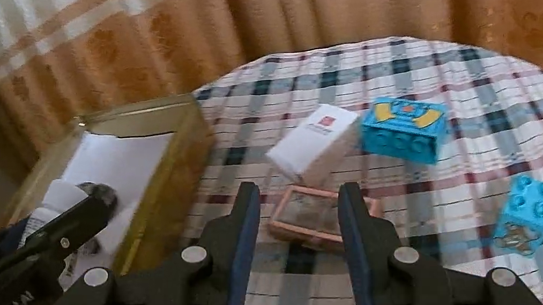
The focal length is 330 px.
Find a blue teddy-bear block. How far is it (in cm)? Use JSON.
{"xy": [401, 127], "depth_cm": 24.1}
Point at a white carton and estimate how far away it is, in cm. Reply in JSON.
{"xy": [309, 154], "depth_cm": 25.5}
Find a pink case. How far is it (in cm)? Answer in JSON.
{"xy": [314, 234], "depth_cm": 20.3}
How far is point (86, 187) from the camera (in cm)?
23.2
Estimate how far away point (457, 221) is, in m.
0.194
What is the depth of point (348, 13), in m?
0.442
